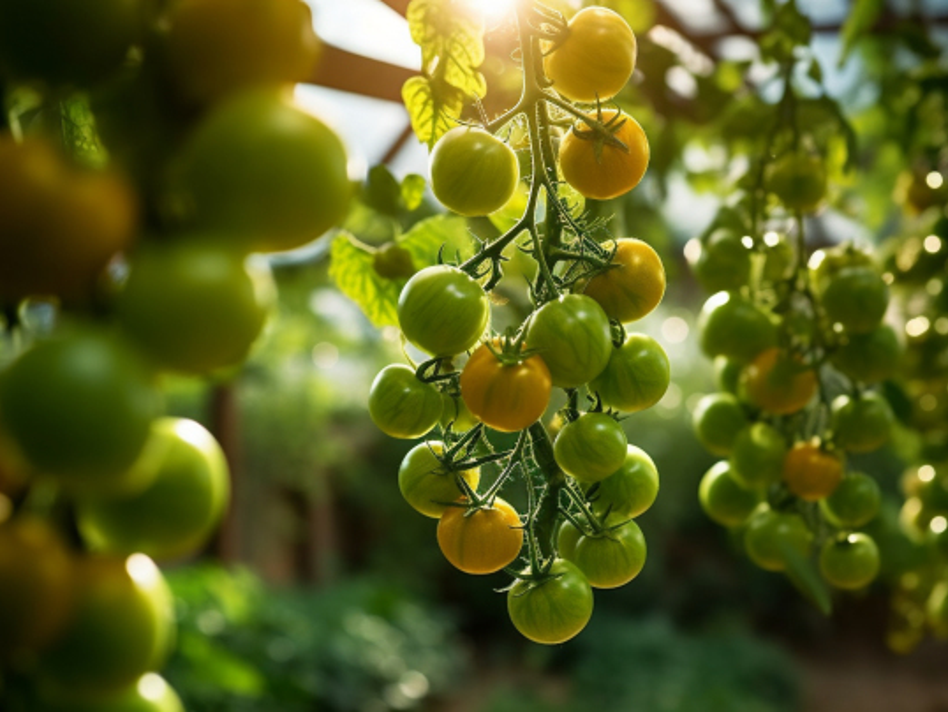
The ripening orange tomato at column 504, row 390 is roughly 2.6 centimeters across.
For the small cherry tomato at column 592, row 57, the width is 3.0 centimeters.
Side to side, the width of the green tomato at column 263, row 173 is about 3.4 centimeters.
Comparing the green tomato at column 263, row 173 with the ripening orange tomato at column 504, row 390, the object at greater depth is the ripening orange tomato.
